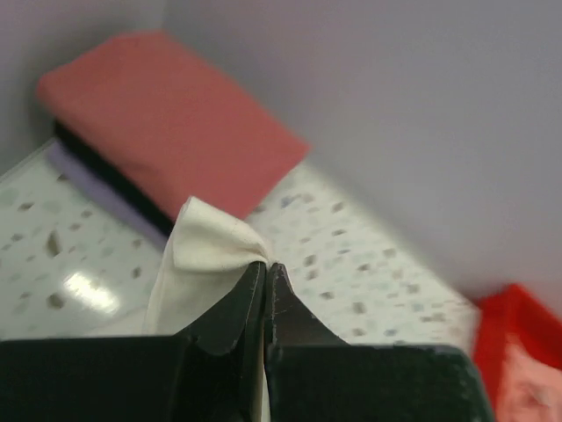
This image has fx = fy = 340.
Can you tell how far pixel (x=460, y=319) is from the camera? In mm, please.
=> 643 millimetres, roughly.
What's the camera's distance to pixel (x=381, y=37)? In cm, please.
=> Its depth is about 41.7 centimetres.
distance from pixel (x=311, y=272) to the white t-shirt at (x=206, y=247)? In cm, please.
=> Best guess: 40.2 centimetres.
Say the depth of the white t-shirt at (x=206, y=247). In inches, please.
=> Approximately 6.0 inches.
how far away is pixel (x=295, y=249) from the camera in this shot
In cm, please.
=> Estimated at 54.2 centimetres.
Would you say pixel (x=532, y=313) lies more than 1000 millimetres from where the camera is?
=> Nope
